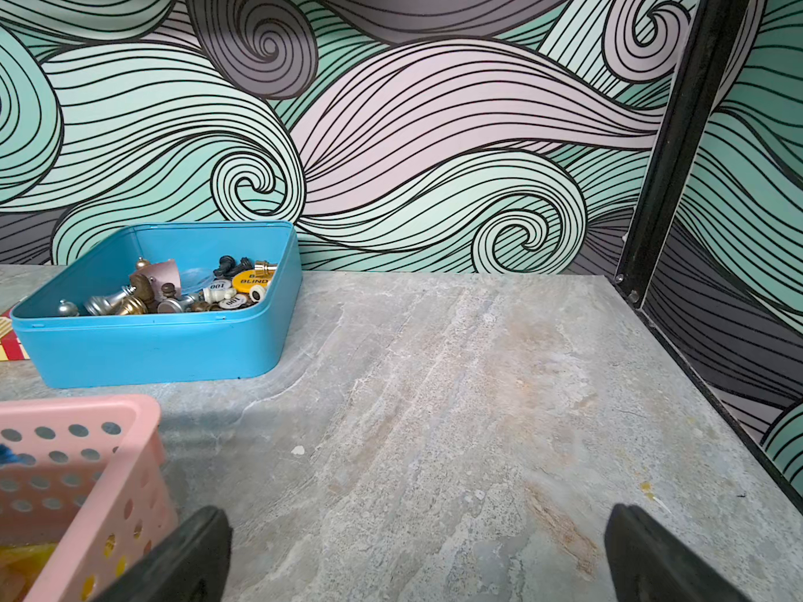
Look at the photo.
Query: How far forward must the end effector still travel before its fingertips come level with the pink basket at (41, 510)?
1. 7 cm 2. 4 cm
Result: 1
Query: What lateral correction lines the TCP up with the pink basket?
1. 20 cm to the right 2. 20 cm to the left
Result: 2
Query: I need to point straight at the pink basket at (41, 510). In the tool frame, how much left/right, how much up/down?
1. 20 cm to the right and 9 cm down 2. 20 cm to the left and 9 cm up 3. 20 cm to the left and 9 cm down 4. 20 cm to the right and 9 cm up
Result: 3
